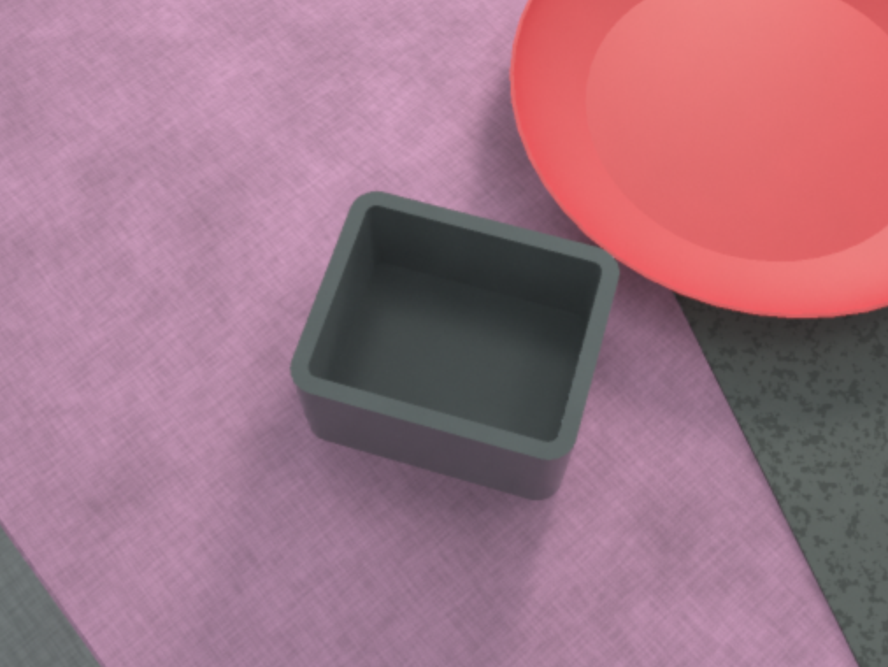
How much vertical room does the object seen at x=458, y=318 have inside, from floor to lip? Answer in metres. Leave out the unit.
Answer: 0.056
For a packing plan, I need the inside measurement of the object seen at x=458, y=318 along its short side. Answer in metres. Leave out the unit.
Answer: 0.087
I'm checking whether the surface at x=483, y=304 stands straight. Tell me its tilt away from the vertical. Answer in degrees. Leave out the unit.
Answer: 90
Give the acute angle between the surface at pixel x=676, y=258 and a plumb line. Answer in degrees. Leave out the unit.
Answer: 66
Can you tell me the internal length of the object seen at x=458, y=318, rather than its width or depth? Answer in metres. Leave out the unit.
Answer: 0.110
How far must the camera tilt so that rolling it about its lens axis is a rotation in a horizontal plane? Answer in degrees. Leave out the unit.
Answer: 24
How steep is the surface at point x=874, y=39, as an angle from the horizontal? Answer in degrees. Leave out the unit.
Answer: 0
